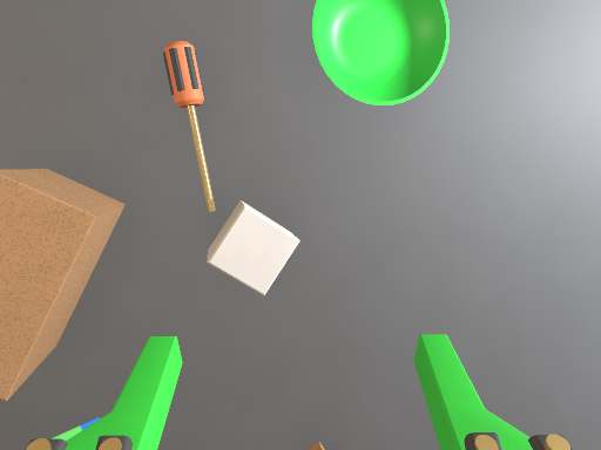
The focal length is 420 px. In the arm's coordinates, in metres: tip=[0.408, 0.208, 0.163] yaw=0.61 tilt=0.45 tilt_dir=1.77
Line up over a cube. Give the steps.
Cube: at (251, 249)
Going straight down, the gripper lands at: (249, 240)
Gap right in the image ≈ 0.003 m
Gap up in the image ≈ -0.007 m
Image right, in the arm's axes = (cos(yaw), sin(yaw)) = (cos(0.61), sin(0.61)) = (0.820, 0.573)
Image up, in the arm's axes = (-sin(yaw), cos(yaw)) = (-0.573, 0.820)
Move = gap right × image right + gap up × image up = 0.003 × (0.820, 0.573) + (-0.007) × (-0.573, 0.820) = (0.006, -0.004) m
Goal = tip + move = (0.408, 0.208) + (0.006, -0.004) = (0.414, 0.204) m
Distance to move = √(0.006² + (-0.004)²) = 0.007 m
Lined up to begin with (within 0.02 m)? 0.007 < 0.02, so yes
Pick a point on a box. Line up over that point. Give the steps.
Box: at (44, 263)
Going straight down, the gripper lands at: (249, 240)
Gap right in the image ≈ -0.122 m
Gap up in the image ≈ -0.003 m
Image right, in the arm's axes = (cos(yaw), sin(yaw)) = (cos(0.61), sin(0.61)) = (0.820, 0.573)
Image up, in the arm's axes = (-sin(yaw), cos(yaw)) = (-0.573, 0.820)
Move = gap right × image right + gap up × image up = -0.122 × (0.820, 0.573) + (-0.003) × (-0.573, 0.820) = (-0.098, -0.072) m
Goal = tip + move = (0.408, 0.208) + (-0.098, -0.072) = (0.310, 0.136) m
Distance to move = √((-0.098)² + (-0.072)²) = 0.122 m
Lined up to begin with (within 0.02 m)? 0.122 ≥ 0.02, so no
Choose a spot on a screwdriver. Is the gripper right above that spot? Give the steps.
Screwdriver: at (189, 99)
Going straight down, the gripper lands at: (249, 240)
Gap right in the image ≈ -0.039 m
Gap up in the image ≈ 0.102 m
Image right, in the arm's axes = (cos(yaw), sin(yaw)) = (cos(0.61), sin(0.61)) = (0.820, 0.573)
Image up, in the arm's axes = (-sin(yaw), cos(yaw)) = (-0.573, 0.820)
Move = gap right × image right + gap up × image up = -0.039 × (0.820, 0.573) + 0.102 × (-0.573, 0.820) = (-0.090, 0.061) m
Goal = tip + move = (0.408, 0.208) + (-0.090, 0.061) = (0.318, 0.269) m
Distance to move = √((-0.090)² + 0.061²) = 0.109 m
Lined up (within 0.02 m)? 0.109 ≥ 0.02, so no
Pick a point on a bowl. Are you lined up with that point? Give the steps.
Bowl: at (382, 46)
Going straight down, the gripper lands at: (249, 240)
Gap right in the image ≈ 0.116 m
Gap up in the image ≈ 0.151 m
Image right, in the arm's axes = (cos(yaw), sin(yaw)) = (cos(0.61), sin(0.61)) = (0.820, 0.573)
Image up, in the arm's axes = (-sin(yaw), cos(yaw)) = (-0.573, 0.820)
Move = gap right × image right + gap up × image up = 0.116 × (0.820, 0.573) + 0.151 × (-0.573, 0.820) = (0.009, 0.190) m
Goal = tip + move = (0.408, 0.208) + (0.009, 0.190) = (0.417, 0.398) m
Distance to move = √(0.009² + 0.190²) = 0.190 m
Lined up (within 0.02 m)? 0.190 ≥ 0.02, so no
